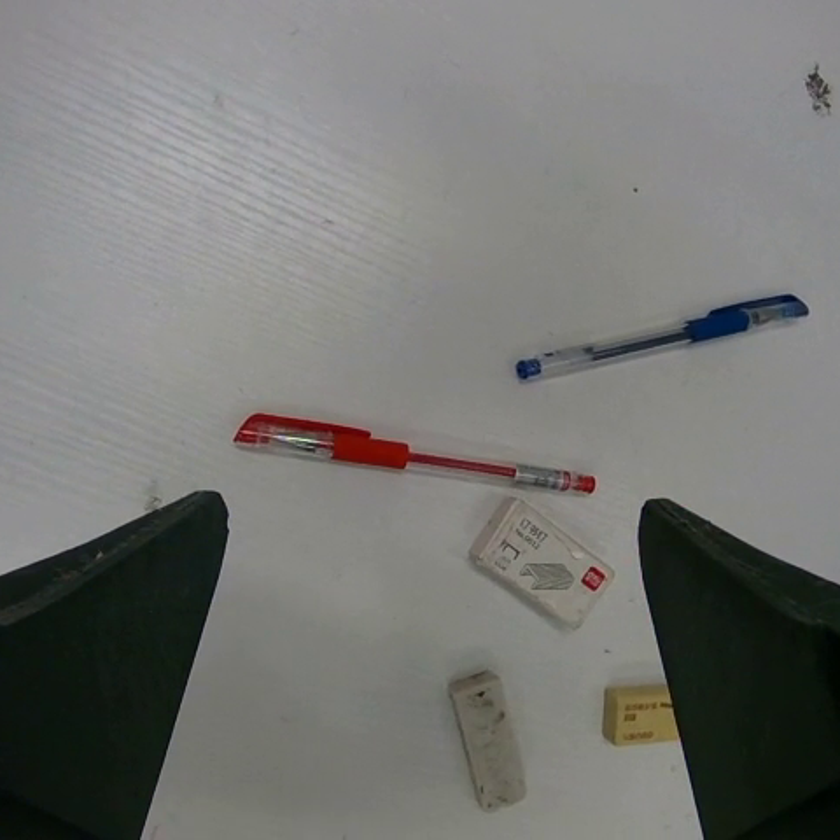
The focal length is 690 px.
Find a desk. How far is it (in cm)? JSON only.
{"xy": [251, 210], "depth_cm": 25.7}
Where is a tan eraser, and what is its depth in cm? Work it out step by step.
Pixel: (643, 714)
Edges: (635, 685), (641, 744)
Size in the image = sqrt((641 - 635)**2 + (744 - 685)**2) = 59 px
Physical size ~ 2.5 cm
Depth = focal length * physical size / size in the image = 690 * 2.5 / 59 = 29.2 cm
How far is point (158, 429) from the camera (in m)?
0.249
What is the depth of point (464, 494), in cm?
28.3
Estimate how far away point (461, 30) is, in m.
0.280
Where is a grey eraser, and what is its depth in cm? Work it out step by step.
Pixel: (489, 739)
Edges: (472, 675), (506, 805)
Size in the image = sqrt((506 - 472)**2 + (805 - 675)**2) = 134 px
Physical size ~ 5.6 cm
Depth = focal length * physical size / size in the image = 690 * 5.6 / 134 = 28.8 cm
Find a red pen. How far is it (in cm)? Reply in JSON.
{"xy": [408, 455], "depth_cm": 27.1}
